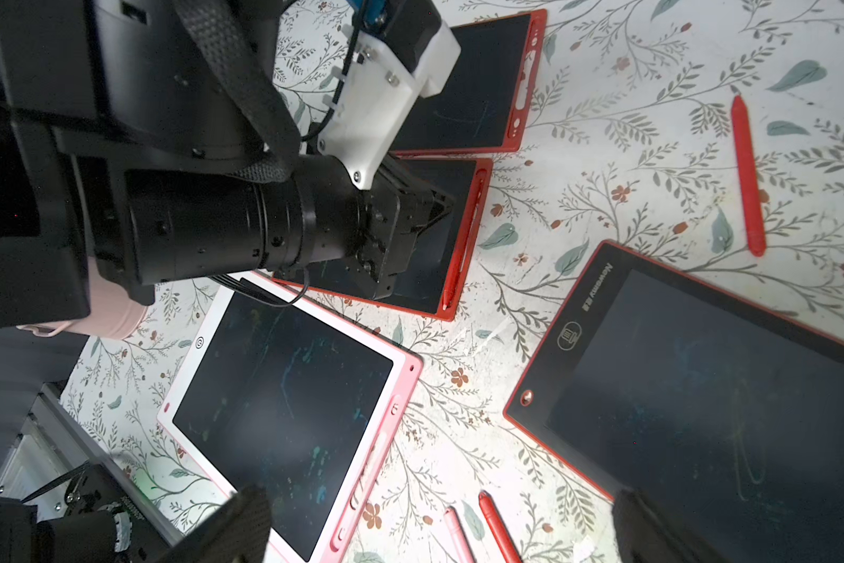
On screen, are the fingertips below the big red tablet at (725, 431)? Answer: yes
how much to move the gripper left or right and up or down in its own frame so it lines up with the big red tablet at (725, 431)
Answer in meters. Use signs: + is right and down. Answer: +0.161, +0.068
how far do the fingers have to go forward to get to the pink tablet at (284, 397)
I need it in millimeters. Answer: 201
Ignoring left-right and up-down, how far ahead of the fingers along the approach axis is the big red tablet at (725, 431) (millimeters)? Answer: 94
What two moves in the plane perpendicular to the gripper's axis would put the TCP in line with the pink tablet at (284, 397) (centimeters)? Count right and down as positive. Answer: -15.6, +13.8
